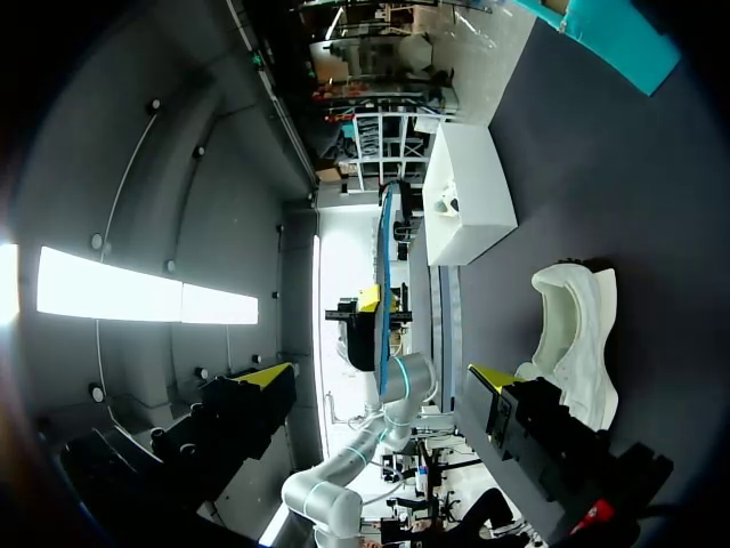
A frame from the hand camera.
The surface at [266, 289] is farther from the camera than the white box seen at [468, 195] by 388 cm.
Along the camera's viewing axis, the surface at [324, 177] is 471 cm out.
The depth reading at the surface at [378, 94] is 256 cm.
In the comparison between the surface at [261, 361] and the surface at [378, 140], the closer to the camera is the surface at [378, 140].
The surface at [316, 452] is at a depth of 441 cm.
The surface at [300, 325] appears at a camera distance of 485 cm.
